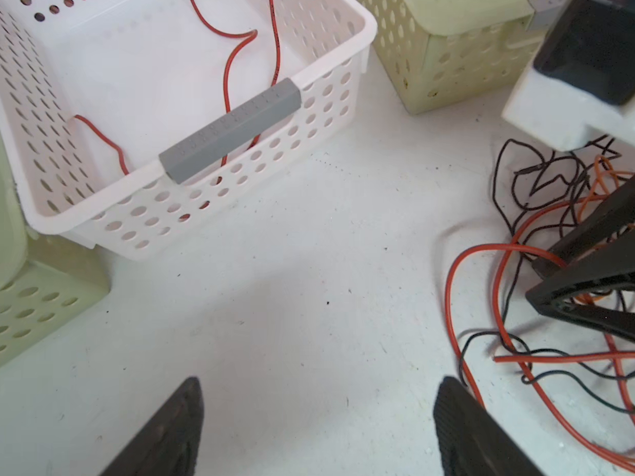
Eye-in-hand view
**Question:** Of right or left, which half of the picture lacks the part of the white basket at (x=116, y=56)?
**Answer:** right

**Question:** Would tapping the white basket at (x=116, y=56) from the left move it closer to the middle of the image?
**Answer:** yes

